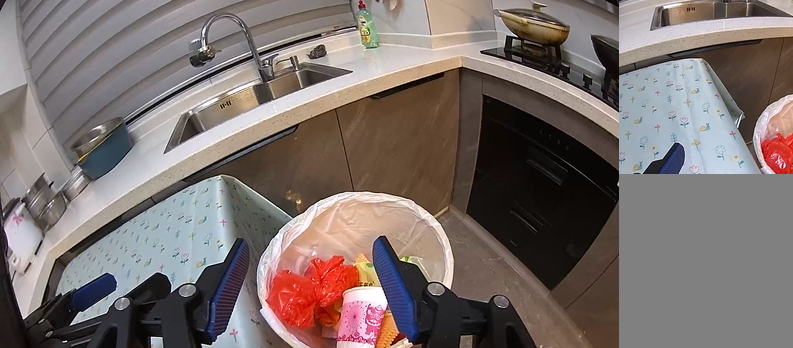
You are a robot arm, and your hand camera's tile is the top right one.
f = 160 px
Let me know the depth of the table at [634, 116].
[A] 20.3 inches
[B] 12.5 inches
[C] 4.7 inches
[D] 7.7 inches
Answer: [B] 12.5 inches
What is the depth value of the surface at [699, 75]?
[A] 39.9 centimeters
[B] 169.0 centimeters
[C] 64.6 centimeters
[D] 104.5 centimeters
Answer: [A] 39.9 centimeters
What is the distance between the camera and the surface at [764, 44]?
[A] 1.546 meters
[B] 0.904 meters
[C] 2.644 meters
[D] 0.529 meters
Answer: [D] 0.529 meters
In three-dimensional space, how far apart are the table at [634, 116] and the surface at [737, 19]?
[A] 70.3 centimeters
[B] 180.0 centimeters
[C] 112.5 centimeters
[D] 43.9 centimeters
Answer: [D] 43.9 centimeters
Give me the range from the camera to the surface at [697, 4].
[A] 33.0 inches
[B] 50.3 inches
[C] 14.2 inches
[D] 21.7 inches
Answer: [A] 33.0 inches
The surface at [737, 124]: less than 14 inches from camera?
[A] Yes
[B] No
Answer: [B] No
